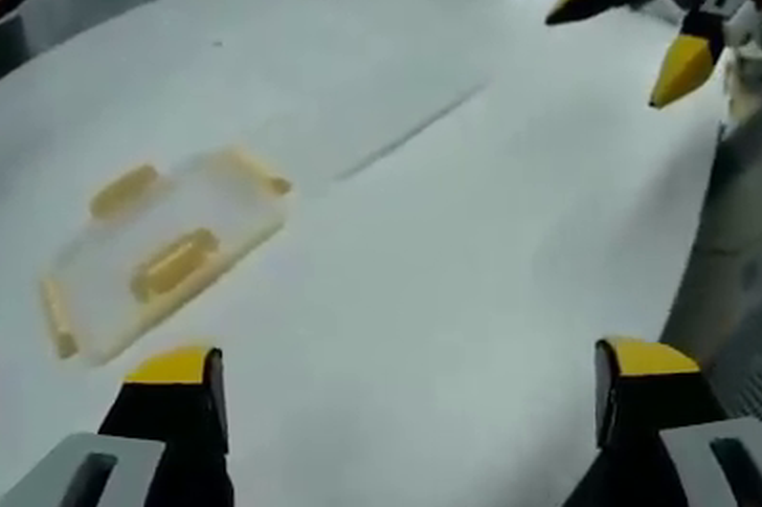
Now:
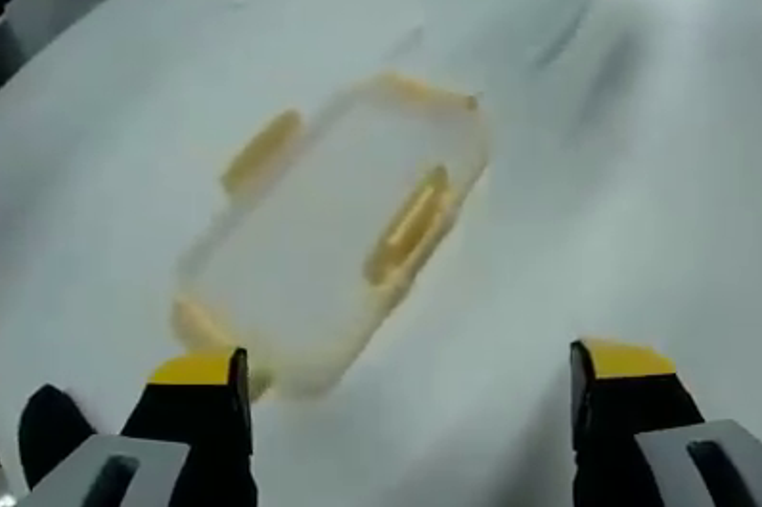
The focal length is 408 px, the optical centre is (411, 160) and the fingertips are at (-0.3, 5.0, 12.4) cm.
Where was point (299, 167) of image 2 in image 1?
[157, 207]
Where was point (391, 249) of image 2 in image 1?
[154, 278]
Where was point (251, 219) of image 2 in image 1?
[118, 237]
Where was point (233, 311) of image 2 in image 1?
[74, 298]
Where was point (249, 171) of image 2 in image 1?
[116, 203]
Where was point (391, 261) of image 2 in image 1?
[154, 287]
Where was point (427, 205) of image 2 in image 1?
[190, 255]
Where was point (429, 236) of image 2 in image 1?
[196, 278]
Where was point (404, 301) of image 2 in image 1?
[167, 321]
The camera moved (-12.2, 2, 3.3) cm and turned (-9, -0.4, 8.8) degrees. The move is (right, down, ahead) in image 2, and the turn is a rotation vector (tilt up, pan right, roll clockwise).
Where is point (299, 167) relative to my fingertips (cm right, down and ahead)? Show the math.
In image 1: (157, 207)
Lens distortion: too large to triangulate
Estimated depth ≈ 23.3 cm
Right of the camera = (x − centre x) × depth ÷ focal length = (299 − 411) × 23.3 ÷ 408 = -6.4 cm
Down from the camera = (y − centre y) × depth ÷ focal length = (167 − 160) × 23.3 ÷ 408 = 0.4 cm
From the fingertips = (right, down, depth) − fingertips = (-6.4, 0.4, 23.3) − (-0.3, 5.0, 12.4) = (-6.1, -4.6, 10.9) cm
Between the fingers? no
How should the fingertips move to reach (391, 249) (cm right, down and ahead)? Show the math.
In image 1: (154, 278)
Lens distortion: too large to triangulate
Estimated depth ≈ 15.7 cm
Right of the camera = (x − centre x) × depth ÷ focal length = (391 − 411) × 15.7 ÷ 408 = -0.8 cm
Down from the camera = (y − centre y) × depth ÷ focal length = (249 − 160) × 15.7 ÷ 408 = 3.4 cm
From the fingertips = (right, down, depth) − fingertips = (-0.8, 3.4, 15.7) − (-0.3, 5.0, 12.4) = (-0.5, -1.6, 3.3) cm
Between the fingers? no
